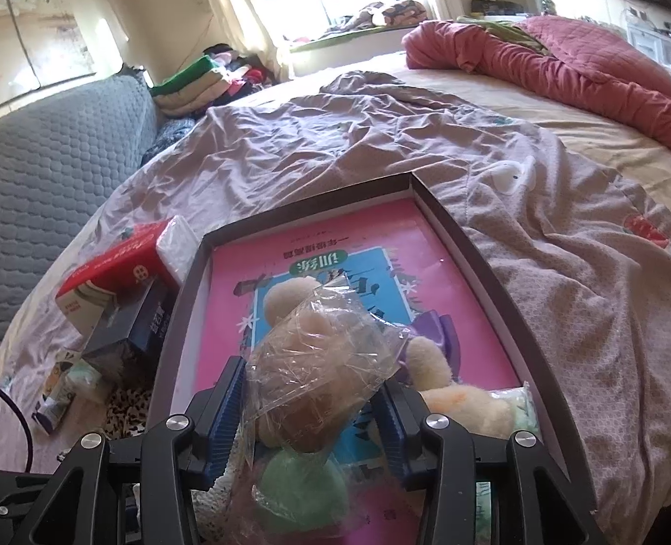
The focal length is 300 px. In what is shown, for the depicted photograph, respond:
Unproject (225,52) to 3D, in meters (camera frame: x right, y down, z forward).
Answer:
(-0.797, -1.710, 1.784)

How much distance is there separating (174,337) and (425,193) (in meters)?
0.238

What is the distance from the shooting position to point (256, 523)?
0.084 metres

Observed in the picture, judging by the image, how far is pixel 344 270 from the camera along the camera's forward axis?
24.3cm

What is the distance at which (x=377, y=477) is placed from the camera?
5.01 inches

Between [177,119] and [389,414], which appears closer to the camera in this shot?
[389,414]

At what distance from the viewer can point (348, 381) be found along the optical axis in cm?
9.1

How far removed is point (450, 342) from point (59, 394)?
362 mm

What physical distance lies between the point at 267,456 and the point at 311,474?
1.9 cm

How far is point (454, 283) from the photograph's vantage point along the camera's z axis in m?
0.205

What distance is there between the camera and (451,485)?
5.2 centimetres

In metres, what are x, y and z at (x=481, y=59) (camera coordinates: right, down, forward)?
(0.442, -0.624, 0.660)

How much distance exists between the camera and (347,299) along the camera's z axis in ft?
0.354

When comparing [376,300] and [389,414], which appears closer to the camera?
[389,414]

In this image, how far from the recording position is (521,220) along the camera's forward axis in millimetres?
223

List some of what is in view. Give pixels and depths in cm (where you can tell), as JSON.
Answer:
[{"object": "grey headboard", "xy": [19, 174]}, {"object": "cream plush", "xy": [459, 391], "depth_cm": 9.1}]

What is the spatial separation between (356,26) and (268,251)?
311.9cm

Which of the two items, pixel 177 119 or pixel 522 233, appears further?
pixel 177 119
